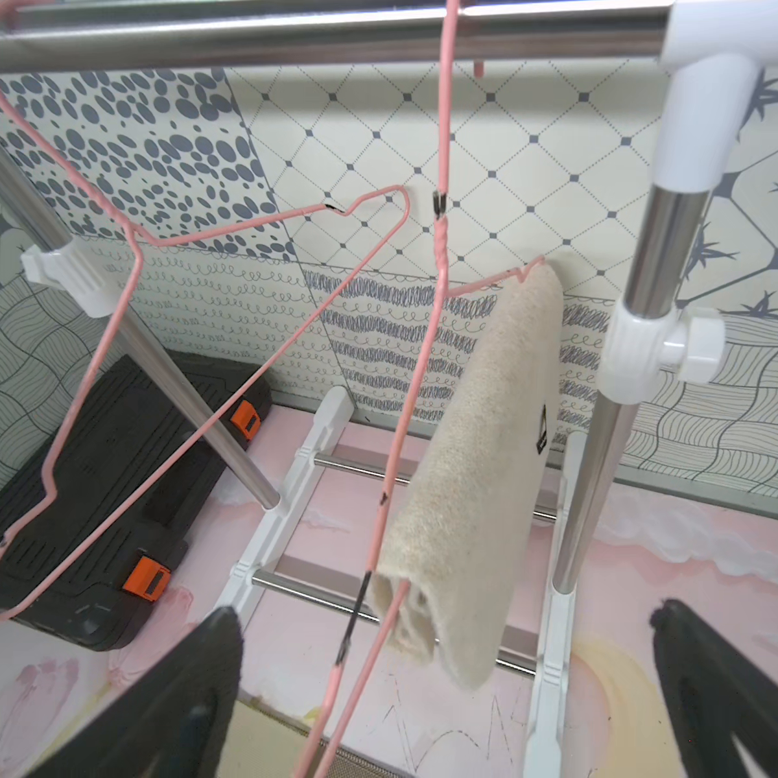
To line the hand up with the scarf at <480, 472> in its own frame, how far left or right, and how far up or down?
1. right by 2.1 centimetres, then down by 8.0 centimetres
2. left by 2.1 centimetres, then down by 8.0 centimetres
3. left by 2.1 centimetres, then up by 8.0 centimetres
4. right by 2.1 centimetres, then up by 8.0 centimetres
1.
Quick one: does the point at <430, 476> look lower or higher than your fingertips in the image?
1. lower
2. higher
2.
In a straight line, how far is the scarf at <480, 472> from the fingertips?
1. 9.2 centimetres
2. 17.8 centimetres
2.
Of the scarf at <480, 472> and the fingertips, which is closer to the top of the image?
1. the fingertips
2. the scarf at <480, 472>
2.
